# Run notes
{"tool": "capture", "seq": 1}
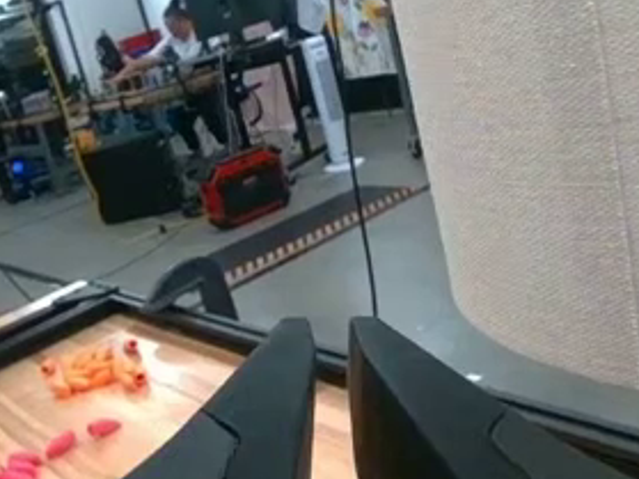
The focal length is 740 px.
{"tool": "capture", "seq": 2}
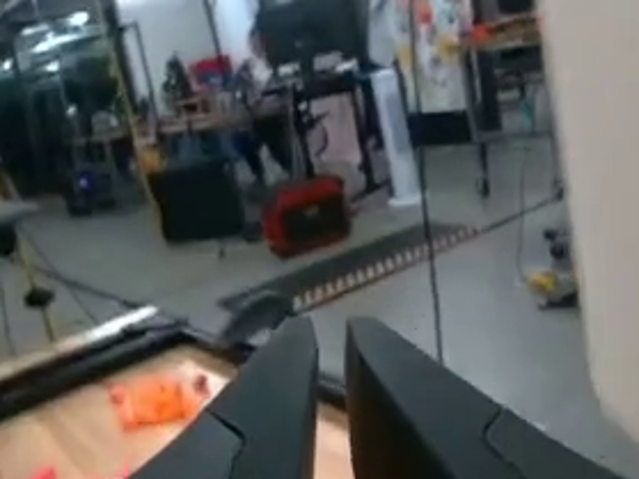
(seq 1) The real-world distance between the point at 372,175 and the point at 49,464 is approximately 4.1 m.
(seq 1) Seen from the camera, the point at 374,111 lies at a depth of 5.9 m.
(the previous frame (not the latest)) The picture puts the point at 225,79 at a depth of 4.7 m.
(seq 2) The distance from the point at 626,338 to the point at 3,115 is 5.2 m.
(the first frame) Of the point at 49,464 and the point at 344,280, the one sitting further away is the point at 344,280.
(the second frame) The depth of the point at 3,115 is 4.8 m.
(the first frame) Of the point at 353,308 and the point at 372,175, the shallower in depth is the point at 353,308.
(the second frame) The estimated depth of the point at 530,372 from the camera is 2.4 m.
